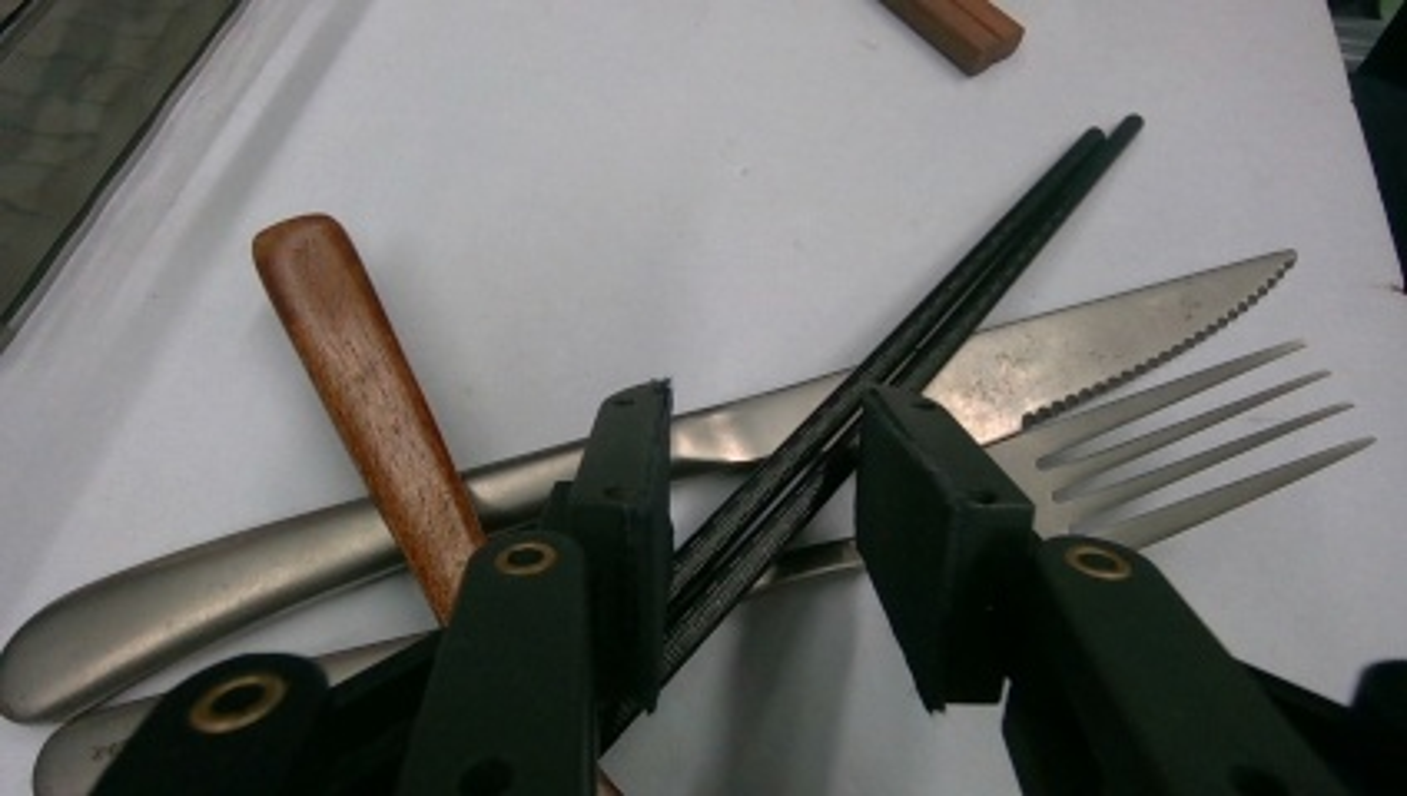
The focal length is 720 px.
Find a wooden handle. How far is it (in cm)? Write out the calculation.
Pixel: (313, 276)
Opposite edges: (339, 434), (419, 394)
Size in pixels = sqrt((419 - 339)^2 + (434 - 394)^2) = 89 px
Physical size: about 1.4 cm
Depth = focal length * physical size / size in pixels = 720 * 1.4 / 89 = 11.3 cm
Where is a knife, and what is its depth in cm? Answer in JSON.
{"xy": [124, 625], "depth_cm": 10.8}
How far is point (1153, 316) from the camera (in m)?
0.133
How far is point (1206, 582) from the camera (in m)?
0.114
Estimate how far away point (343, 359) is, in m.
0.118
